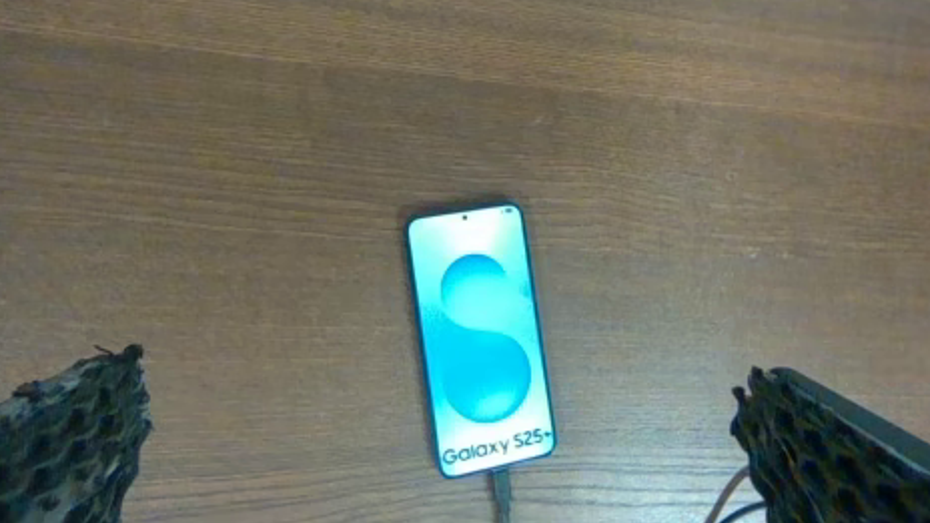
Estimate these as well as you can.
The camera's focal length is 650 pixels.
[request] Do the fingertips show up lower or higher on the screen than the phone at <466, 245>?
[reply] lower
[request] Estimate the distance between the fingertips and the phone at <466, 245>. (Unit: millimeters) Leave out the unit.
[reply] 303
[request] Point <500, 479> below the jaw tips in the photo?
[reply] yes
